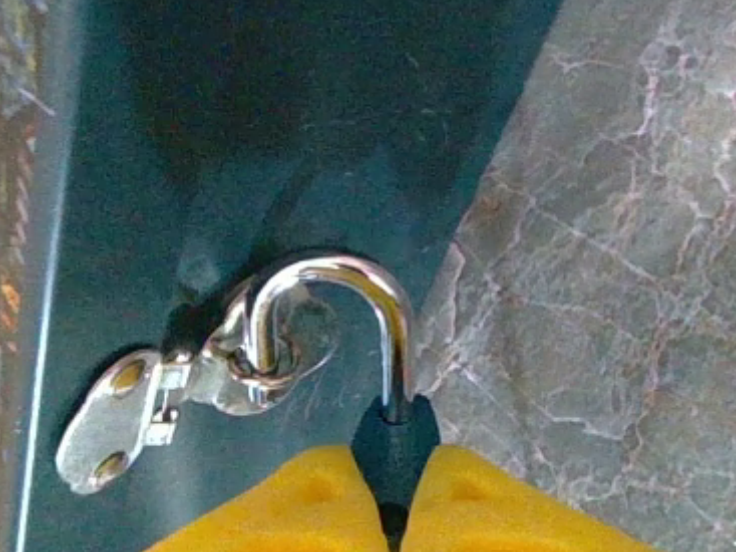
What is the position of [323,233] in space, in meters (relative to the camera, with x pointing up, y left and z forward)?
(0.005, 0.006, 0.100)

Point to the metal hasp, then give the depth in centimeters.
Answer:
[185,374], 9.4 centimeters

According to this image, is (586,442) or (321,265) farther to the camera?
(586,442)

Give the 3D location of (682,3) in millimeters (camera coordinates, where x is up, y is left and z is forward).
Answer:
(35, -40, 96)

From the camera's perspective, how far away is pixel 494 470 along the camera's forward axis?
0.087m

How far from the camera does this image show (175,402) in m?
0.096

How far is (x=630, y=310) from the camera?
114mm

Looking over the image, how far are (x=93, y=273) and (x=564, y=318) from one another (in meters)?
0.074

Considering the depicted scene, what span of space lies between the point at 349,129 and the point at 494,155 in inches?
1.56

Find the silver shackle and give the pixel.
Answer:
(357,288)

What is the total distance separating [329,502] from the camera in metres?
0.080

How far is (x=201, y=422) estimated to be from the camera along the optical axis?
104 mm

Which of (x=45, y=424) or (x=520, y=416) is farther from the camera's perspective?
(x=520, y=416)

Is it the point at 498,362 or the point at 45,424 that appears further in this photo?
the point at 498,362

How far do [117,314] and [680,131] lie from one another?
0.073 meters

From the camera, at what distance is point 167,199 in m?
0.075

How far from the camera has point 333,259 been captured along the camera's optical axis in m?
0.092

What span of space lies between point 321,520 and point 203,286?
0.028m

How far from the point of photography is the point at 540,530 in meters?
0.074
